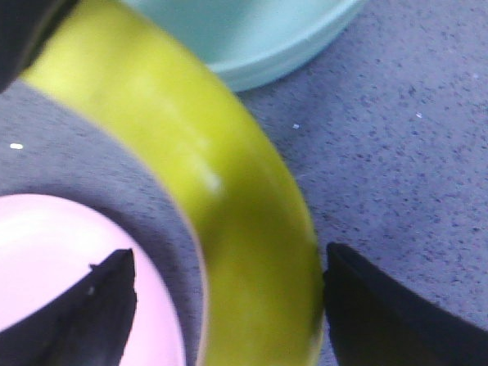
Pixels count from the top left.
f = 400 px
Operator: how much further does the gripper need to advance to be level with the bowl near <252, 41>
Answer in inches.
Robot: 6.5
Operator: Where does the pink plate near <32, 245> sit, left or right, with respect to the gripper?
Robot: left
Operator: Is the pink plate beyond where the jaws end up after a 10 inches advance along their pointing direction?
Robot: no
Operator: Can you tell me the distance from the gripper's fingers to the banana? Answer in inches.
Robot: 2.7
Operator: Tell me which way, left or right, the TCP should go for the bowl near <252, 41>.
Robot: right
Operator: I want to point straight at the bowl near <252, 41>. In my camera view, up or down?
Robot: up
